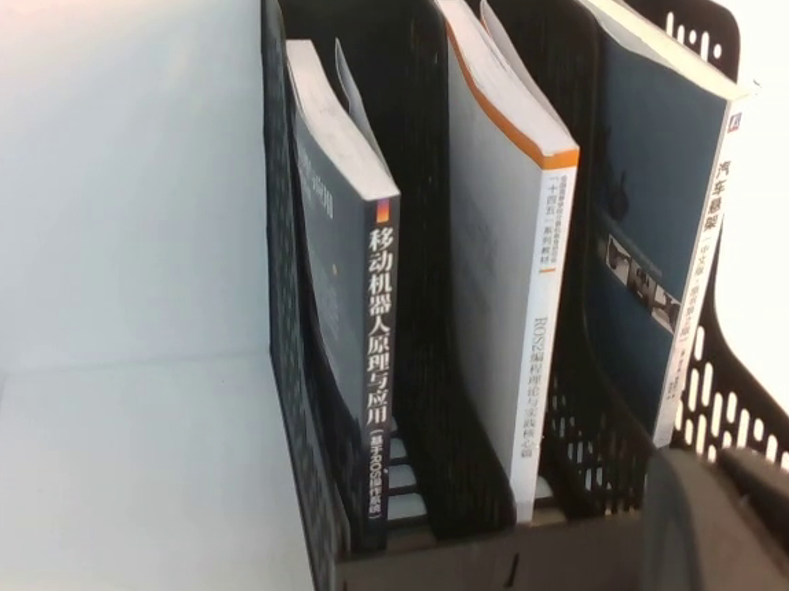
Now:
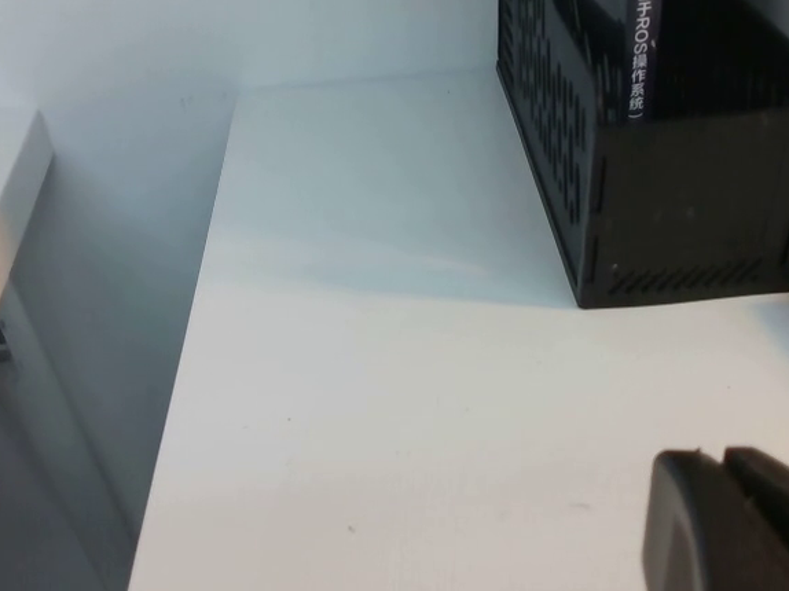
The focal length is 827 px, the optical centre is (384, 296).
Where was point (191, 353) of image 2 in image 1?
out of view
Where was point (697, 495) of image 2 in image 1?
on the gripper
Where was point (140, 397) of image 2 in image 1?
out of view
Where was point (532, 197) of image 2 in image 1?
[294, 529]
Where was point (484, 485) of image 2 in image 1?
out of view
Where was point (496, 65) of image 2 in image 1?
[272, 349]
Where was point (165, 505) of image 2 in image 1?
out of view
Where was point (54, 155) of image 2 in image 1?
out of view
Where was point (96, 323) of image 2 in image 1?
out of view
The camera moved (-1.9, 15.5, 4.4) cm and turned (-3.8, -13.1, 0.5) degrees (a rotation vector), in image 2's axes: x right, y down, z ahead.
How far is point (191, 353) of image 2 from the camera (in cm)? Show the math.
Match in image 1: out of view, so can't triangulate
Estimated depth ≈ 35.8 cm
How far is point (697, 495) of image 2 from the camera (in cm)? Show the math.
Match in image 1: it moves with the camera, so can't triangulate
Estimated depth ≈ 9.5 cm
